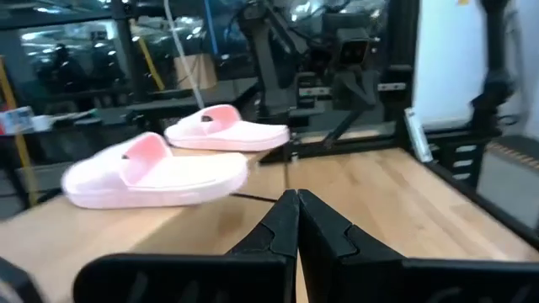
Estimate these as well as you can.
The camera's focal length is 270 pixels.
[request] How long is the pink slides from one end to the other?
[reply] 23.6cm
